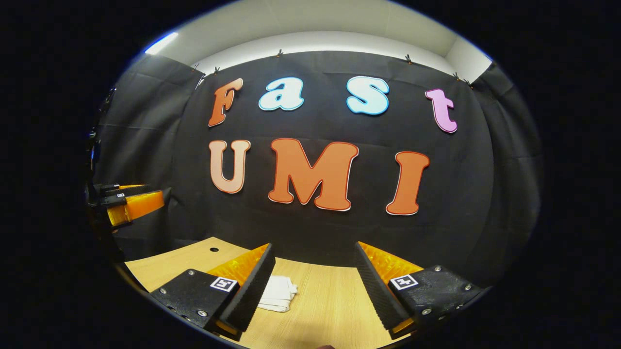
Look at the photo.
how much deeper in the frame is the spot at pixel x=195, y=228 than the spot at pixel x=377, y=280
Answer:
29.1 inches
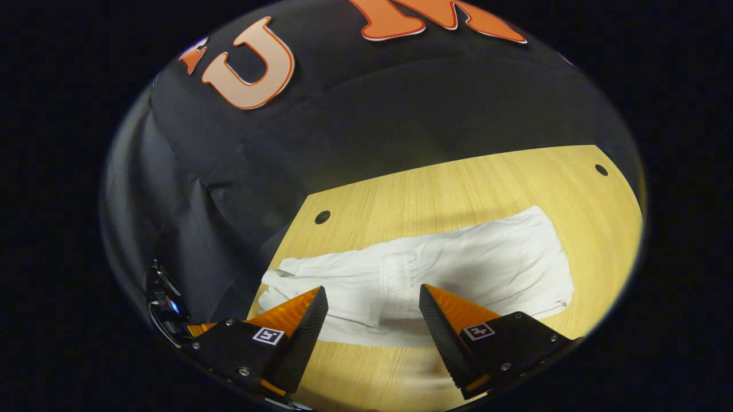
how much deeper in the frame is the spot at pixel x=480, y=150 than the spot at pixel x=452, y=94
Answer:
4.3 inches
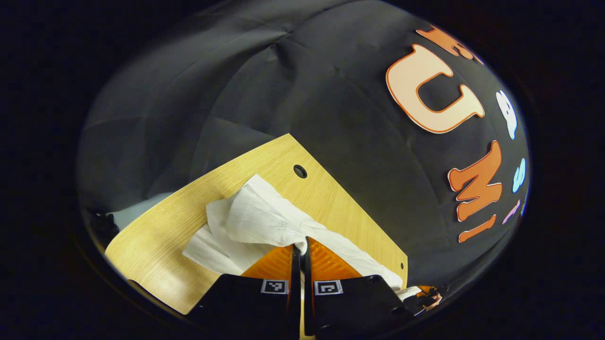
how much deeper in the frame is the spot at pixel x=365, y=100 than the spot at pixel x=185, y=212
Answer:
7.5 inches
